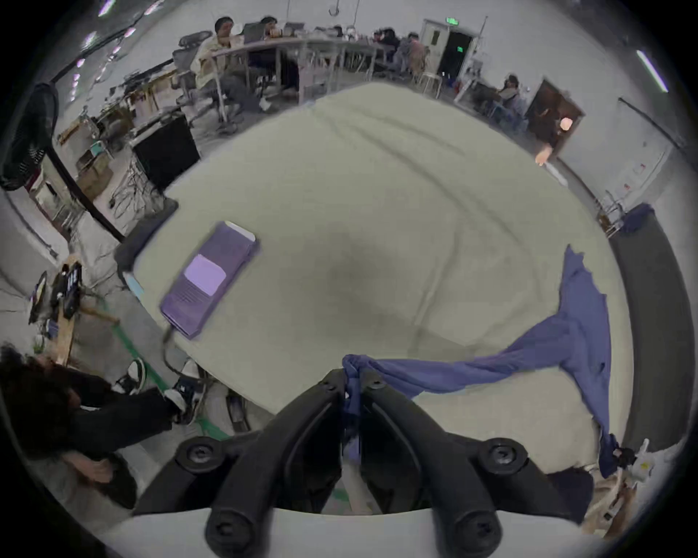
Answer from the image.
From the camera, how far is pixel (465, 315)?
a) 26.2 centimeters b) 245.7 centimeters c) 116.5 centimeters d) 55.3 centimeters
a
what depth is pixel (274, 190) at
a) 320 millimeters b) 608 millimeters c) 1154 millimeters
a
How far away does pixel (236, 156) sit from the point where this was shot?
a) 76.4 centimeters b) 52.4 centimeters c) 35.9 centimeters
c
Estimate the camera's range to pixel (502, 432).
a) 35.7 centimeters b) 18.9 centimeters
b
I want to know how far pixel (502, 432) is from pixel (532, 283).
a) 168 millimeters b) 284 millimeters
b
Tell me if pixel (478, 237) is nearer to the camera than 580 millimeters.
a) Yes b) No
a
